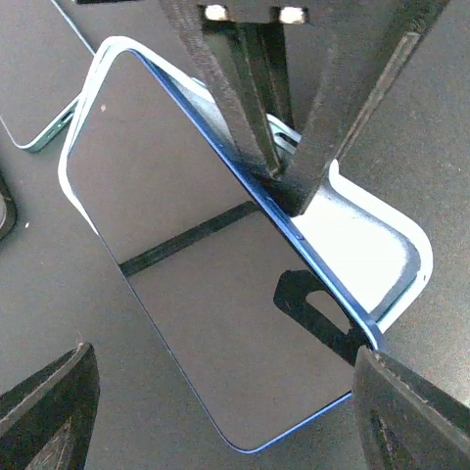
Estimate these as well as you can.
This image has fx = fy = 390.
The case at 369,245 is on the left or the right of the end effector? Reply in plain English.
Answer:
My answer: right.
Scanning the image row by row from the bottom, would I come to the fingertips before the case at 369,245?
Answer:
Yes.
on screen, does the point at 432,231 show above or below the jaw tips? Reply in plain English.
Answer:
The point at 432,231 appears above the jaw tips in the image.
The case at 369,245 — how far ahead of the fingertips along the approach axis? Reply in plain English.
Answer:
4.0 centimetres or so.
